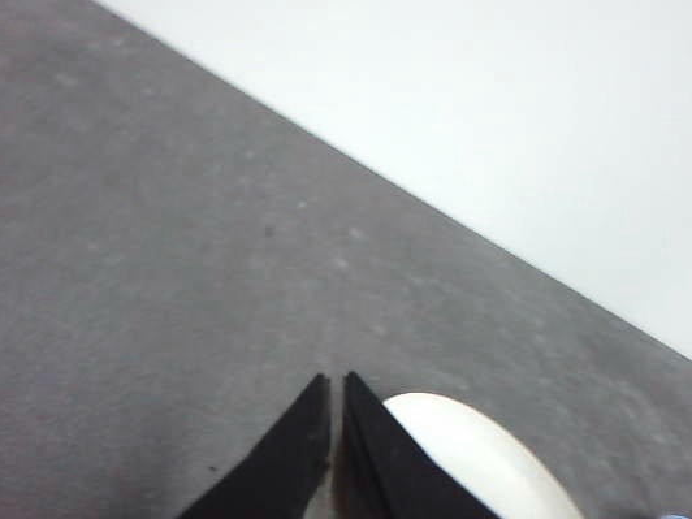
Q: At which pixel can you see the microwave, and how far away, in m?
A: I don't see any microwave in this image.
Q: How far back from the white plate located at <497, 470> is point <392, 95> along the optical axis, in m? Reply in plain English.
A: How much farther point <392, 95> is than the white plate located at <497, 470> from the camera: 0.276 metres.
